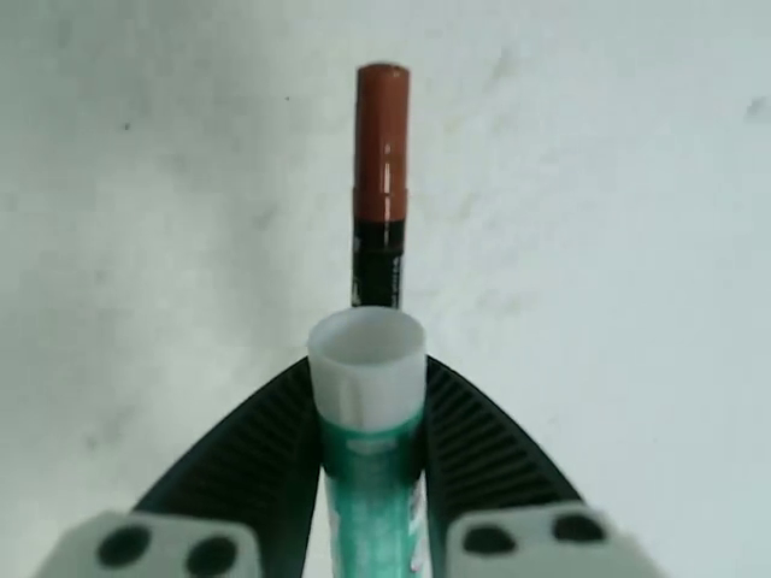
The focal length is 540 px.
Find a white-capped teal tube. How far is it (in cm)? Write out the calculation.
Location: (363, 481)
Endpoints: (323, 442), (417, 442)
Apparent size = 417 - 323 = 94 px
True size ≈ 1.9 cm
Depth = focal length · true size / apparent size = 540 · 1.9 / 94 = 10.9 cm
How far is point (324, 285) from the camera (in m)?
0.20
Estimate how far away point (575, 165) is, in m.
0.23
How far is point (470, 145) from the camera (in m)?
0.21
